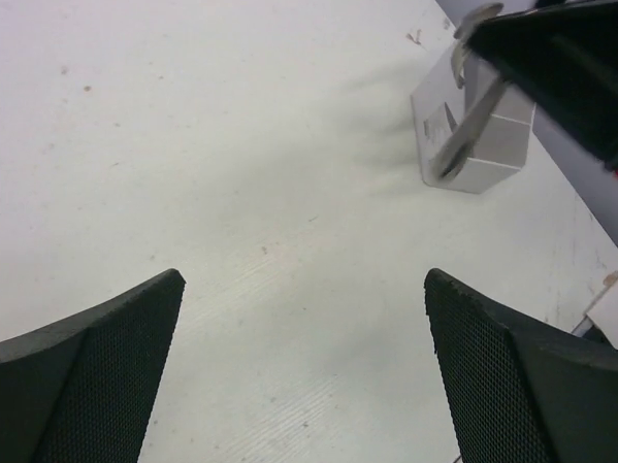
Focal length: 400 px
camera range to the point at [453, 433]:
38.5 cm.
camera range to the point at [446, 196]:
48.9 cm.
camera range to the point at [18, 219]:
33.2 cm.
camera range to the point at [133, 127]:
39.2 cm.
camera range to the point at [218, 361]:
34.3 cm.
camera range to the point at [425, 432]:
37.7 cm.
